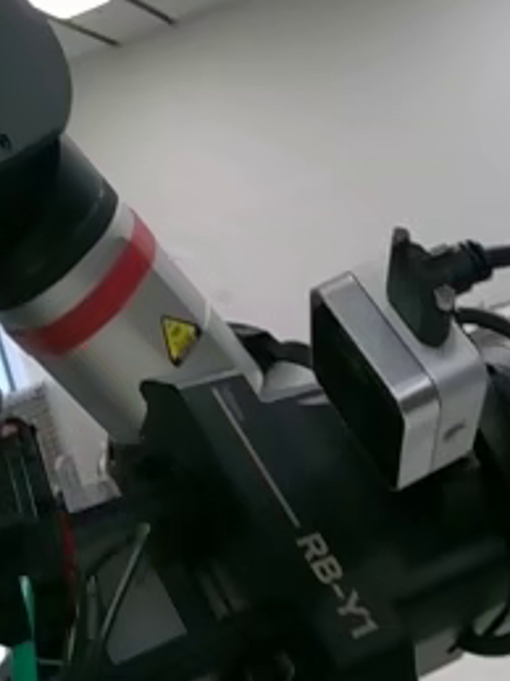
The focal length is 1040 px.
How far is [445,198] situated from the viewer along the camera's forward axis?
5387 mm

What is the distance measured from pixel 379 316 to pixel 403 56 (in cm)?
544.0

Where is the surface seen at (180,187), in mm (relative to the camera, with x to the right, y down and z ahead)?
(-427, -879, 5888)

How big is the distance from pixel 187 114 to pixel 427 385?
5.78 meters

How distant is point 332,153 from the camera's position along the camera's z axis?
18.292 feet

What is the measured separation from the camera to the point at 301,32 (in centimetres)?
558.6

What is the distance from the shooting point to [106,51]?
19.638 ft

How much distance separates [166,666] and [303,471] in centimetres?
6.2

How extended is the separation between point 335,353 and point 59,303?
0.28m

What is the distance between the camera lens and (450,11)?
530.5 centimetres

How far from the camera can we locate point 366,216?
18.159 ft

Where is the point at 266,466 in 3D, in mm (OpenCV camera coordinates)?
(3, 34, 282)

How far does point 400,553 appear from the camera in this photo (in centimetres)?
27.6

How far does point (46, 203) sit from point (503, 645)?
11.59 inches

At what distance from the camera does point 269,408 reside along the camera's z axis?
0.973ft

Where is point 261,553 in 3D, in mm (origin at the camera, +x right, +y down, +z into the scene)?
(2, 54, 271)

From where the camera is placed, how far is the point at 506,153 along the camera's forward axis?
5269 mm
